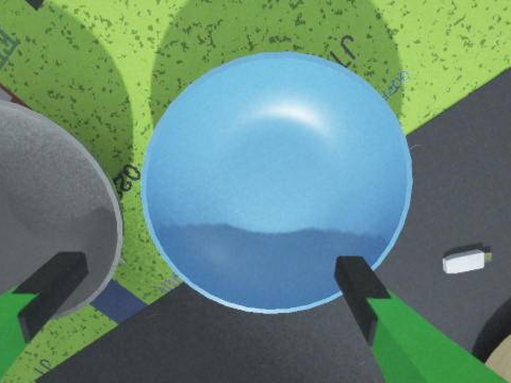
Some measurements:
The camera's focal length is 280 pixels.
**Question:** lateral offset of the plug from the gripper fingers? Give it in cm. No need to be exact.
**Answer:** Around 18 centimeters to the right.

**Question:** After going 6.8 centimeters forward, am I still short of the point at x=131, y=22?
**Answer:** yes

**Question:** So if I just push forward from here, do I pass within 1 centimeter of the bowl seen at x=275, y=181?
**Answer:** no

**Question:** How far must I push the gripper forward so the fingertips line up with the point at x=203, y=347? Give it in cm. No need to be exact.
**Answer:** Around 9 centimeters forward.

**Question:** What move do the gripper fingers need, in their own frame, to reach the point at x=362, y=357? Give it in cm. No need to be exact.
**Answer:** 12 centimeters to the right, 16 centimeters down and 9 centimeters forward to get there.

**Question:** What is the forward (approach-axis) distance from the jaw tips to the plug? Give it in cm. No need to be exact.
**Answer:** Approx. 9 centimeters.

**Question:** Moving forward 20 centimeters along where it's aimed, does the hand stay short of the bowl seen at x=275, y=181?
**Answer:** no

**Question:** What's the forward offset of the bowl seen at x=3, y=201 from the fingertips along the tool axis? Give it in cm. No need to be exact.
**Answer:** The bowl seen at x=3, y=201: 10 centimeters.

